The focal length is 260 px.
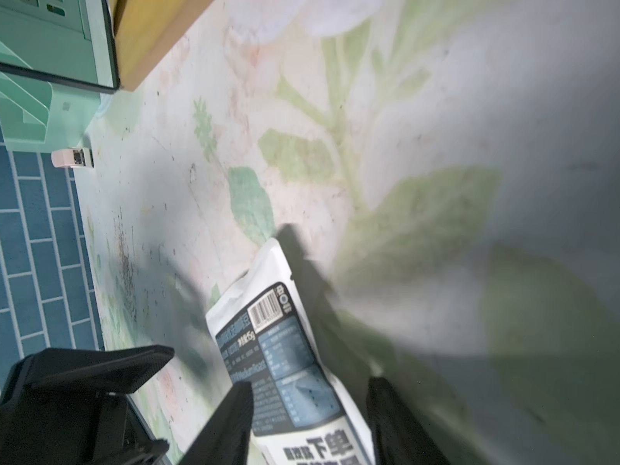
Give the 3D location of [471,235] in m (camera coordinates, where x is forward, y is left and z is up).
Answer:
(0.071, -0.043, -0.001)

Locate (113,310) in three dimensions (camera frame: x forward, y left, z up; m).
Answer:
(0.444, 0.345, -0.127)

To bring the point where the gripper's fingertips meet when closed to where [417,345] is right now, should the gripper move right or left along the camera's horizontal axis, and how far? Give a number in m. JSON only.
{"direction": "right", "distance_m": 0.036}

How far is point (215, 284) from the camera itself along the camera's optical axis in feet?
0.562

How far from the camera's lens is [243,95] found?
12.9cm

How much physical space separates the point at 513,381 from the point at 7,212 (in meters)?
0.809

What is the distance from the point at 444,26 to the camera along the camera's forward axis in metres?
0.070

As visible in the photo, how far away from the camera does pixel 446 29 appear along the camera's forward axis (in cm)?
7.0

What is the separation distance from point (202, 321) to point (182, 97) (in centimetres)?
14.7

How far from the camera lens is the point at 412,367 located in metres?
0.085

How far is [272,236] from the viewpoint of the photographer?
125 millimetres

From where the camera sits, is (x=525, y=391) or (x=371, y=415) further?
(x=371, y=415)

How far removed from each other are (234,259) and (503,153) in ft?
0.427

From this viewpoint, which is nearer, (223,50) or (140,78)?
(223,50)

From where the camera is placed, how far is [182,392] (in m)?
0.244

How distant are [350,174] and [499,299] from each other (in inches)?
2.17

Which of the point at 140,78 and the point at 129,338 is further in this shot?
the point at 129,338

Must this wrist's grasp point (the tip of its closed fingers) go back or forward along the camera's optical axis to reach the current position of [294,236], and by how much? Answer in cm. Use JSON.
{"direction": "forward", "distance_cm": 2.1}

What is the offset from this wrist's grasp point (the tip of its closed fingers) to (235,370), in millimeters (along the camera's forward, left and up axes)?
(34, 36, -11)

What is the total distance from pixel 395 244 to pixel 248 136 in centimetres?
8.7

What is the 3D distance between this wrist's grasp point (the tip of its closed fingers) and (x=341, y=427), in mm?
19

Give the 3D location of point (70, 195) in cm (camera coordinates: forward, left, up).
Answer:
(58.8, 55.2, 8.0)

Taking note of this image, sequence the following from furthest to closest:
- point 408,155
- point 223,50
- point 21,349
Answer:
point 21,349 → point 223,50 → point 408,155

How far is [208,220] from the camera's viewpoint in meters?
0.168

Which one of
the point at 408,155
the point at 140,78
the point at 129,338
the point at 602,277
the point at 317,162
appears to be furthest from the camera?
the point at 129,338

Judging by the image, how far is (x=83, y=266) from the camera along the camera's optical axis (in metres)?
0.607
